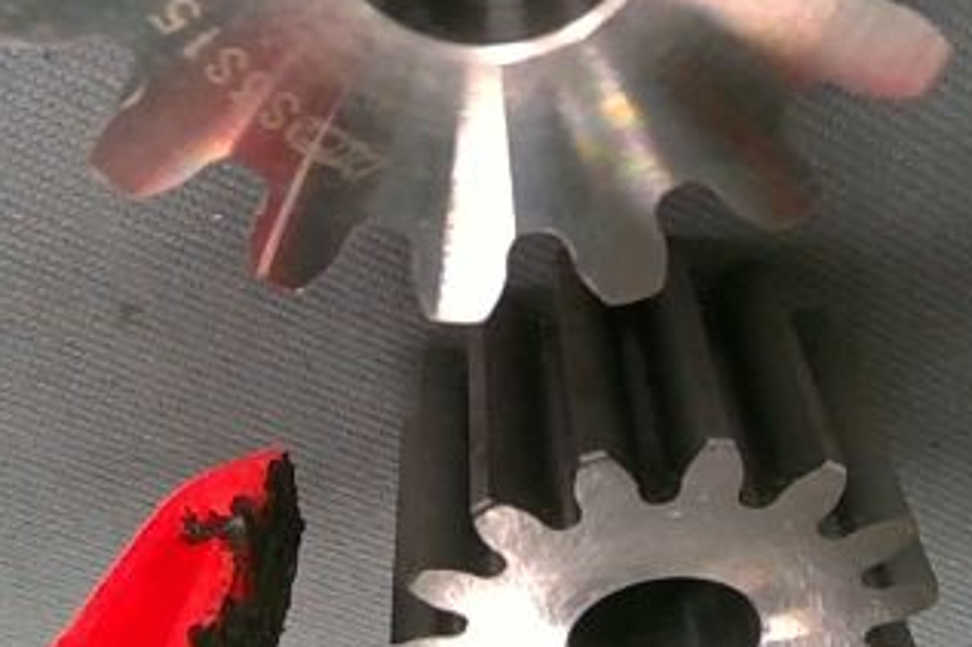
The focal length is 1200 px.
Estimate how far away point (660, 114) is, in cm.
6.3
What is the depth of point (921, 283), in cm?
10.9
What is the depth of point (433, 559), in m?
0.089
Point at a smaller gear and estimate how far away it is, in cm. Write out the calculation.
Position in the image: (660, 553)
Edge pixels: (399, 525), (914, 539)
Size in the image = sqrt((914 - 399)^2 + (539 - 525)^2) = 515 px
Physical size: about 3.9 cm
Distance = focal length * physical size / size in the image = 1200 * 3.9 / 515 = 9.1 cm
